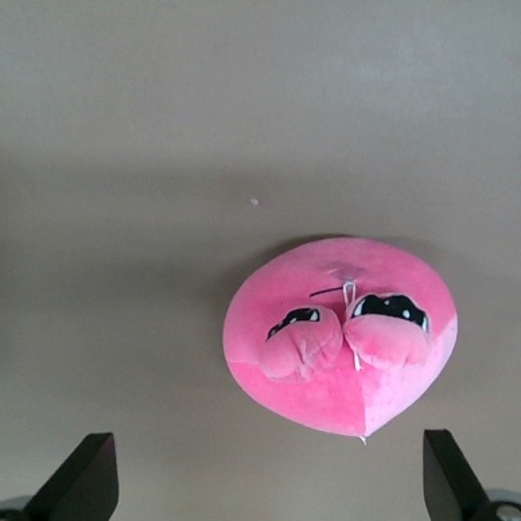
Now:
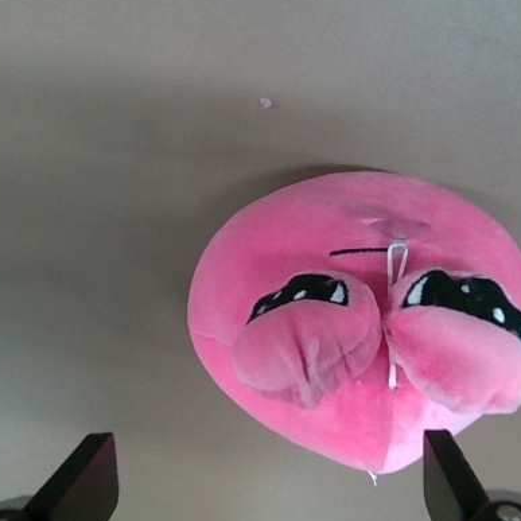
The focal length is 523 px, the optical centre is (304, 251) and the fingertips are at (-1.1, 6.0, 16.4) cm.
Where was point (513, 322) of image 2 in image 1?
[415, 316]
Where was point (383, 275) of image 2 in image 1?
[342, 303]
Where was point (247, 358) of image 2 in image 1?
[267, 360]
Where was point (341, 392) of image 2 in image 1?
[328, 378]
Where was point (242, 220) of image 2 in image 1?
[251, 283]
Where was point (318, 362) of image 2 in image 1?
[307, 352]
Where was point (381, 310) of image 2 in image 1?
[340, 322]
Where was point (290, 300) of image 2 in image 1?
[287, 324]
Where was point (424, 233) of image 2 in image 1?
[364, 274]
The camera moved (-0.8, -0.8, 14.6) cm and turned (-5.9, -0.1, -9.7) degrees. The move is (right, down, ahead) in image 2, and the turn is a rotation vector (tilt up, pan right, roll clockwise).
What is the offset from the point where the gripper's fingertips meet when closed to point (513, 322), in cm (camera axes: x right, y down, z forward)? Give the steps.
Same point in image 1: (415, 316)
Lens distortion: small
Without the rotation = (415, 316) rotated by (5.9, 0.1, 9.7) degrees = (407, 280)
Parallax in x = 407 - 513 = -106 px
Pixels from centre = 407 - 304 = 103 px
Depth = (focal length · move right - pixels from centre · move ahead) / parallax = (523 · (-0.8) - 103 · 14.6) / (-106) = (-418.4 - 1503.8) / (-106) = -1922.2 / (-106) = 18.1 cm
Right of the camera = (x - centre x) · depth / focal length = (513 - 304) · 18.1 / 523 = 7.2 cm
Down from the camera = (y - centre y) · depth / focal length = (322 - 251) · 18.1 / 523 = 2.5 cm
Offset = (right, down, depth) - fingertips = (7.2, 2.5, 18.1) - (-1.1, 6.0, 16.4) = (8.3, -3.5, 1.7) cm
Would closing now pinch that exact spot? no
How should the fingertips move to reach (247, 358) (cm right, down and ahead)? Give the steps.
Same point in image 1: (267, 360)
Lens distortion: small
Without the rotation = (267, 360) rotated by (5.9, 0.1, 9.7) degrees = (255, 297)
Parallax in y = 297 - 358 = -61 px
Pixels from centre = 297 - 251 = 46 px
Depth = (focal length · move down - pixels from centre · move ahead) / parallax = (523 · (-0.8) - 46 · 14.6) / (-61) = (-418.4 - 671.6) / (-61) = -1090 / (-61) = 17.9 cm
Right of the camera = (x - centre x) · depth / focal length = (247 - 304) · 17.9 / 523 = -2.0 cm
Down from the camera = (y - centre y) · depth / focal length = (358 - 251) · 17.9 / 523 = 3.7 cm
Offset = (right, down, depth) - fingertips = (-2.0, 3.7, 17.9) - (-1.1, 6.0, 16.4) = (-0.9, -2.3, 1.5) cm
Would closing now pinch that exact spot? no
